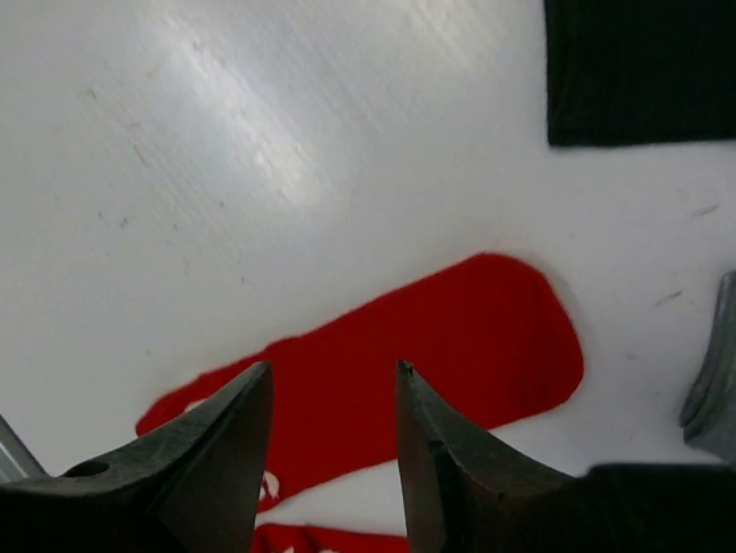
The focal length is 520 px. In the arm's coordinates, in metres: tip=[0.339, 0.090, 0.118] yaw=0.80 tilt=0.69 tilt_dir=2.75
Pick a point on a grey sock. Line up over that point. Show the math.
Grey sock: at (726, 373)
Where the gripper would land: (404, 298)
Gap right in the picture ≈ 0.133 m
Gap up in the picture ≈ -0.021 m
Picture right, in the arm's axes = (cos(yaw), sin(yaw)) = (cos(0.80), sin(0.80)) = (0.697, 0.717)
Picture up, in the arm's axes = (-sin(yaw), cos(yaw)) = (-0.717, 0.697)
Move = gap right × picture right + gap up × picture up = 0.133 × (0.697, 0.717) + (-0.021) × (-0.717, 0.697) = (0.108, 0.081) m
Goal = tip + move = (0.339, 0.090) + (0.108, 0.081) = (0.447, 0.171) m
Distance to move = √(0.108² + 0.081²) = 0.135 m
Lined up before moving (within 0.02 m)? 0.135 ≥ 0.02, so no
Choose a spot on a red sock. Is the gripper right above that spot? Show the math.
Red sock: at (419, 353)
Where the gripper would land: (404, 298)
Gap right in the picture ≈ 0.009 m
Gap up in the picture ≈ -0.025 m
Picture right, in the arm's axes = (cos(yaw), sin(yaw)) = (cos(0.80), sin(0.80)) = (0.697, 0.717)
Picture up, in the arm's axes = (-sin(yaw), cos(yaw)) = (-0.717, 0.697)
Move = gap right × picture right + gap up × picture up = 0.009 × (0.697, 0.717) + (-0.025) × (-0.717, 0.697) = (0.024, -0.011) m
Goal = tip + move = (0.339, 0.090) + (0.024, -0.011) = (0.363, 0.079) m
Distance to move = √(0.024² + (-0.011)²) = 0.026 m
Lined up (within 0.02 m)? 0.026 ≥ 0.02, so no
